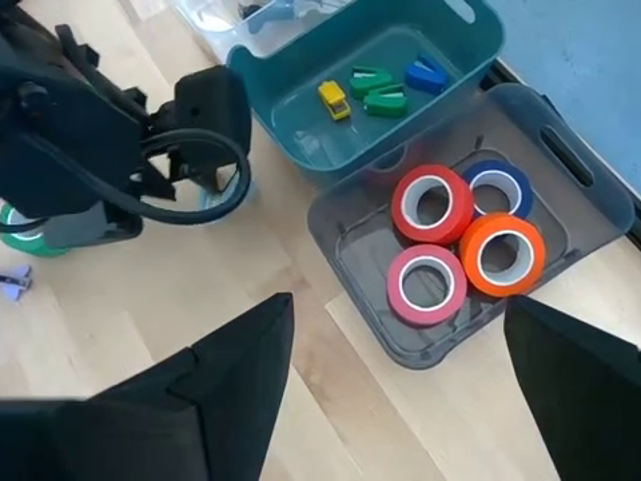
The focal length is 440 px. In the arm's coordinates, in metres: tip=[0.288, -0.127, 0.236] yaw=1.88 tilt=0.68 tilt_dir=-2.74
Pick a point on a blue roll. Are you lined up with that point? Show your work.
Blue roll: pixel (496, 174)
Going straight down, the gripper lands at: (400, 356)
Offset right in the image: about 0.083 m
Offset up in the image: about 0.147 m
Image right, in the arm's axes = (cos(yaw), sin(yaw)) = (cos(1.88), sin(1.88)) = (-0.304, 0.953)
Image up, in the arm's axes = (-sin(yaw), cos(yaw)) = (-0.953, -0.304)
Move = offset right * image right + offset up * image up = 0.083 * (-0.304, 0.953) + 0.147 * (-0.953, -0.304) = (-0.165, 0.034) m
New position = tip + move = (0.288, -0.127) + (-0.165, 0.034) = (0.123, -0.093) m
Length of the move = sqrt((-0.165)^2 + 0.034^2) = 0.168 m
Lined up (within 0.02 m)? 0.168 >= 0.02, so no
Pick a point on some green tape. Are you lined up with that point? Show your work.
Green tape: pixel (27, 245)
Going straight down, the gripper lands at: (400, 356)
Offset right in the image: about -0.318 m
Offset up in the image: about 0.091 m
Image right, in the arm's axes = (cos(yaw), sin(yaw)) = (cos(1.88), sin(1.88)) = (-0.304, 0.953)
Image up, in the arm's axes = (-sin(yaw), cos(yaw)) = (-0.953, -0.304)
Move = offset right * image right + offset up * image up = -0.318 * (-0.304, 0.953) + 0.091 * (-0.953, -0.304) = (0.010, -0.331) m
New position = tip + move = (0.288, -0.127) + (0.010, -0.331) = (0.298, -0.458) m
Length of the move = sqrt(0.010^2 + (-0.331)^2) = 0.331 m
Lined up (within 0.02 m)? 0.331 >= 0.02, so no
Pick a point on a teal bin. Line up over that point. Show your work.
Teal bin: pixel (378, 32)
Going straight down, the gripper lands at: (400, 356)
Offset right in the image: about -0.015 m
Offset up in the image: about 0.311 m
Image right, in the arm's axes = (cos(yaw), sin(yaw)) = (cos(1.88), sin(1.88)) = (-0.304, 0.953)
Image up, in the arm's axes = (-sin(yaw), cos(yaw)) = (-0.953, -0.304)
Move = offset right * image right + offset up * image up = -0.015 * (-0.304, 0.953) + 0.311 * (-0.953, -0.304) = (-0.292, -0.109) m
New position = tip + move = (0.288, -0.127) + (-0.292, -0.109) = (-0.004, -0.236) m
Length of the move = sqrt((-0.292)^2 + (-0.109)^2) = 0.312 m
Lined up already (within 0.02 m)? 0.312 >= 0.02, so no
